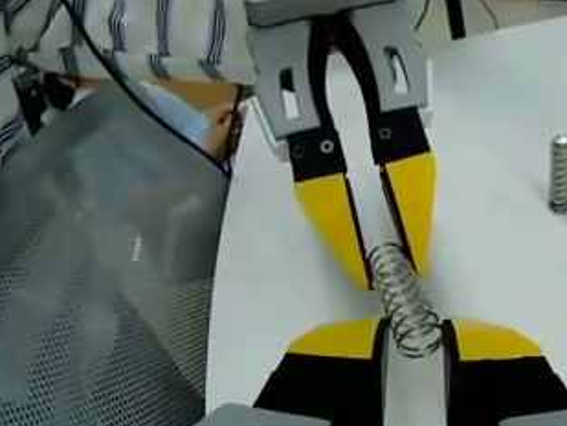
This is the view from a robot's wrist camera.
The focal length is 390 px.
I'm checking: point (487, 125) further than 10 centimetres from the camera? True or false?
true
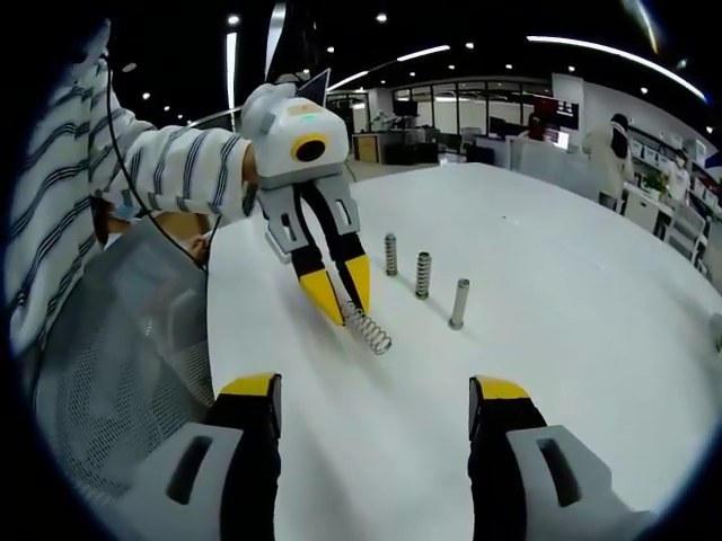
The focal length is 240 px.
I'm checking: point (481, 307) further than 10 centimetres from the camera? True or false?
true
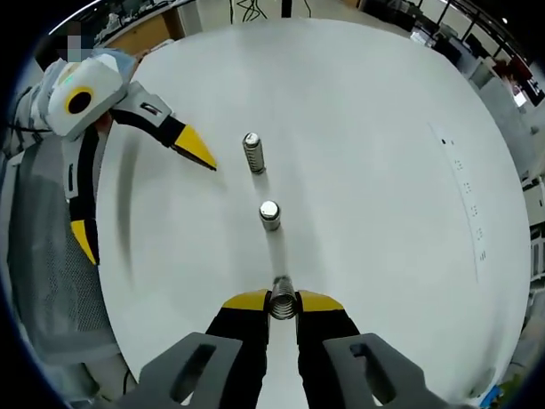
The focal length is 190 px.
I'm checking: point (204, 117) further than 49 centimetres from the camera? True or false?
false
